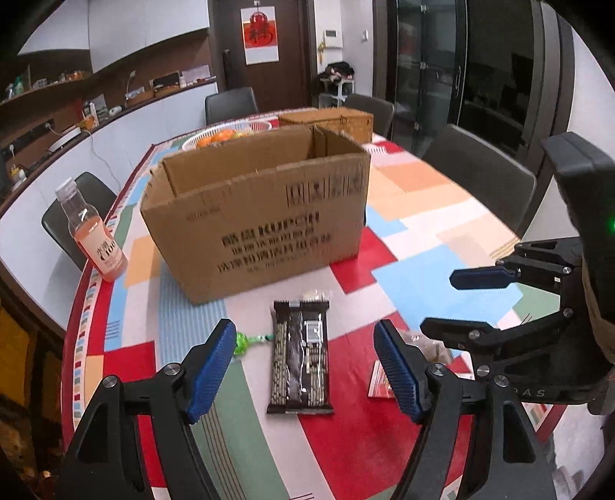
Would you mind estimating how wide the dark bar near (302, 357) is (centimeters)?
5.4 cm
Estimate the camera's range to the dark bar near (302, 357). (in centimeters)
21.7 cm
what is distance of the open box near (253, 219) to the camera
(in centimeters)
21.9 cm
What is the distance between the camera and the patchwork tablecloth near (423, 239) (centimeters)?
34.6 cm
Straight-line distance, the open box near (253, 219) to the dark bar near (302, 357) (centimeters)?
14.1 cm
